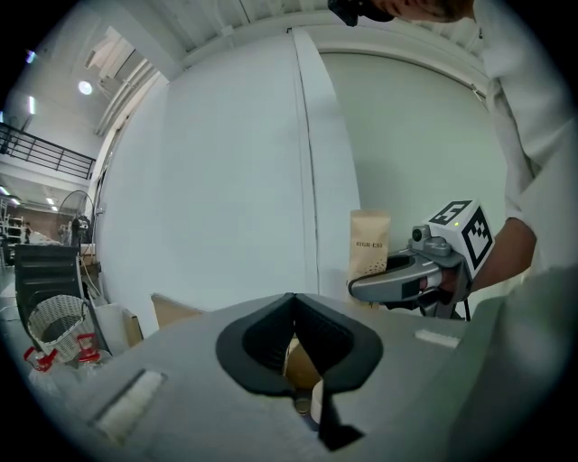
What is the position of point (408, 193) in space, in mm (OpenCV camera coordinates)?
(484, -143, 443)

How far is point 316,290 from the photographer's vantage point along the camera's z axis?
279 mm

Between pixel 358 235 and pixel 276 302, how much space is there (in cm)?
11.2

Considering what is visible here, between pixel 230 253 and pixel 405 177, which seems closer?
pixel 230 253

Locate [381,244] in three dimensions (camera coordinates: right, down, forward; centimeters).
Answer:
(10.1, 1.7, 13.3)

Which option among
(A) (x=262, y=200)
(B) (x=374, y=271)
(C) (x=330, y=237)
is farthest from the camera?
(A) (x=262, y=200)

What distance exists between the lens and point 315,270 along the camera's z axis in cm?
28.4

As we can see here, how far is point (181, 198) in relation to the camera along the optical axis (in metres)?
0.40

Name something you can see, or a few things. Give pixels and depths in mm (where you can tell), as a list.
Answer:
- paper pouch [370, 241]: 138 mm
- tan cup [301, 362]

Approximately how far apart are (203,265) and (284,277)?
0.25 m

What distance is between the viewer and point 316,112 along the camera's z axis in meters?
0.31

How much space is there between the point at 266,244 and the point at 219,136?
41.3cm

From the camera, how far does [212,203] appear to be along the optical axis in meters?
0.37

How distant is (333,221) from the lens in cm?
28.1

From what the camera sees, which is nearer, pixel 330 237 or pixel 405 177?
pixel 330 237

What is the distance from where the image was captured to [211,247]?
353mm

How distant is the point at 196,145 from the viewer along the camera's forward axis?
1.341 feet

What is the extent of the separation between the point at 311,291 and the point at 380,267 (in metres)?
0.18
